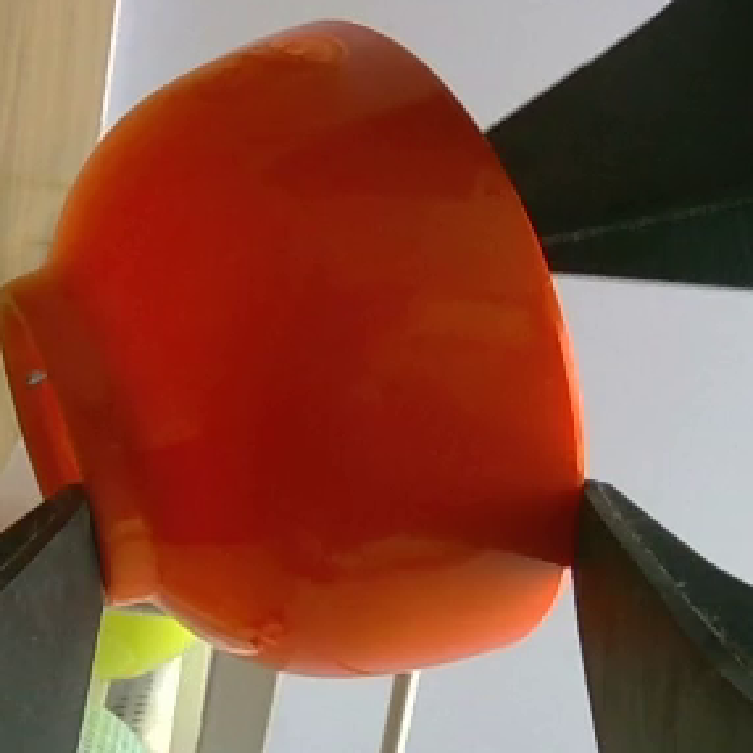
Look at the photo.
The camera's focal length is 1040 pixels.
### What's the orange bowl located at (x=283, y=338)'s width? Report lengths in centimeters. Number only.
7.7

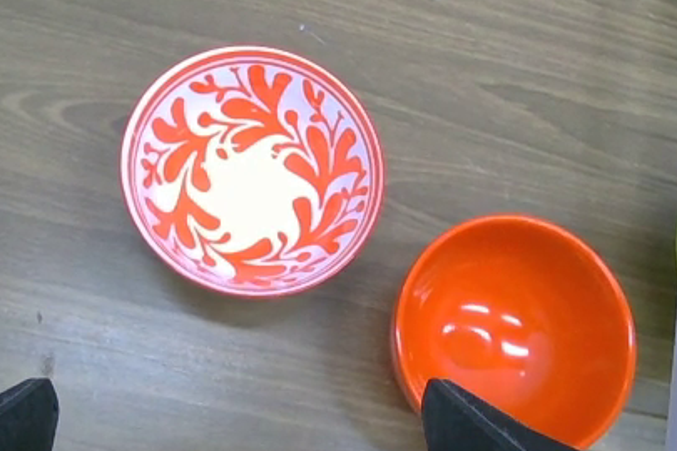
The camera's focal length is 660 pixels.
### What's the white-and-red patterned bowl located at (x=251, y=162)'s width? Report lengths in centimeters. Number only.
11.3

